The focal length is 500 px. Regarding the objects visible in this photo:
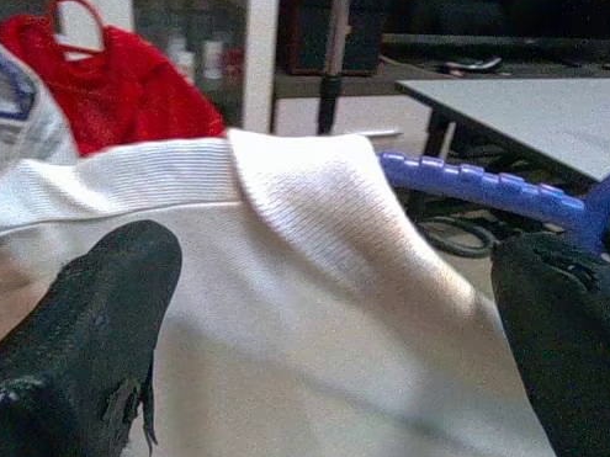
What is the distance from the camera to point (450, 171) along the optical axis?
0.361 ft

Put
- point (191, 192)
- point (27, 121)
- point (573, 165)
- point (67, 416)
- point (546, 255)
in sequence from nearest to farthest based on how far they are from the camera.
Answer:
point (67, 416), point (546, 255), point (191, 192), point (27, 121), point (573, 165)

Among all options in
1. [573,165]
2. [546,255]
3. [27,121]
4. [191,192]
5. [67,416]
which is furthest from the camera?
[573,165]

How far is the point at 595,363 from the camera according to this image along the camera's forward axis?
0.228 feet

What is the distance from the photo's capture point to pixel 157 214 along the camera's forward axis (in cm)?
12.6

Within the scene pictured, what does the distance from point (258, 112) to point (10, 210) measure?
0.906m

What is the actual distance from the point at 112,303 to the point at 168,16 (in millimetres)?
995

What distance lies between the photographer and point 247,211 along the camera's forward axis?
0.120 m

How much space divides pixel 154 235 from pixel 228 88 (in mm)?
994

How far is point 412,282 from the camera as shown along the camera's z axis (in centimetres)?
11.2

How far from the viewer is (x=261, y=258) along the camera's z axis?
125 mm

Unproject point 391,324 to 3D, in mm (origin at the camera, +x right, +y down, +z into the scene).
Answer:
(20, 23, 121)

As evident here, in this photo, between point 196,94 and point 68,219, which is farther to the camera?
point 196,94

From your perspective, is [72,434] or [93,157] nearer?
[72,434]

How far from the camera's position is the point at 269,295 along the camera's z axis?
135 millimetres

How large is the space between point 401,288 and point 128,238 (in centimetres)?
6.0

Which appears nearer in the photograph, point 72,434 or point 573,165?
point 72,434

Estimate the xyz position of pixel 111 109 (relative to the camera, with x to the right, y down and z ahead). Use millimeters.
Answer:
(-206, -127, 524)

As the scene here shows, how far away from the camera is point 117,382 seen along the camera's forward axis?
0.233ft

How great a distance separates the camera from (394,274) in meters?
0.113

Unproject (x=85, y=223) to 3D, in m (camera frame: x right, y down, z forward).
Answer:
(-0.059, -0.001, 0.133)
